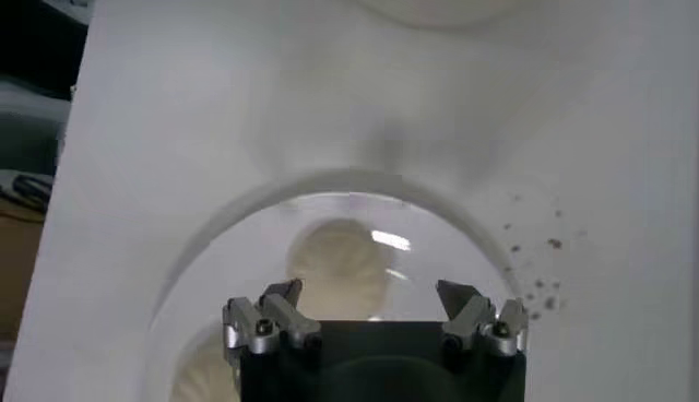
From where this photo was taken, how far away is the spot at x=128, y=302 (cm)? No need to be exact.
29
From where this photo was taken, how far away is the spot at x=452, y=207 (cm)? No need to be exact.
33
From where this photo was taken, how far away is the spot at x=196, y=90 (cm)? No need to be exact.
31
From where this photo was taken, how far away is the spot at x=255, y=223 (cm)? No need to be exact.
28
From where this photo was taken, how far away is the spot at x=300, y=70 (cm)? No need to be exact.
32
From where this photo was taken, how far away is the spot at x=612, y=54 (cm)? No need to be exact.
36
